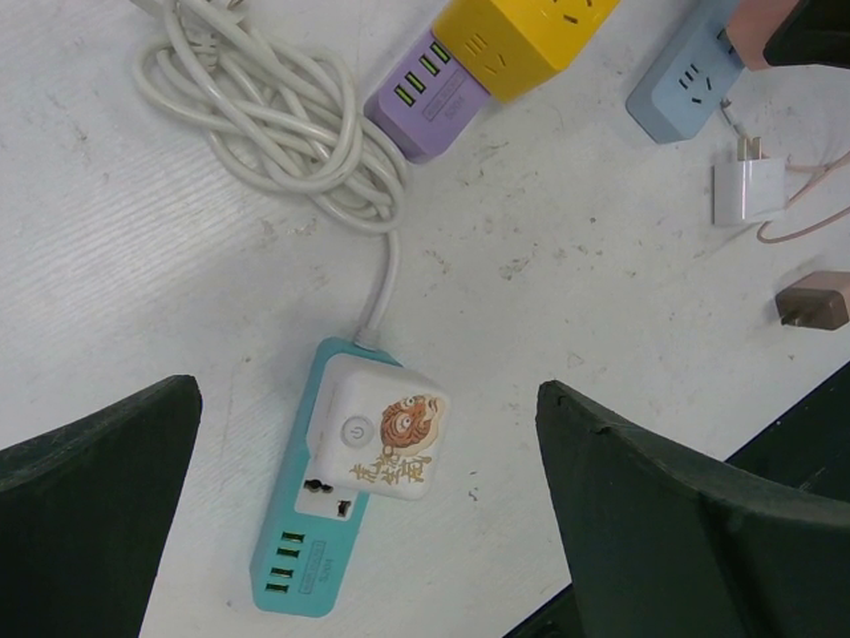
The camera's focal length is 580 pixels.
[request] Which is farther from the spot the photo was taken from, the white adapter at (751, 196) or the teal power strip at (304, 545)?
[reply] white adapter
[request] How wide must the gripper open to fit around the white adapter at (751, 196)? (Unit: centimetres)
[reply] 4.4
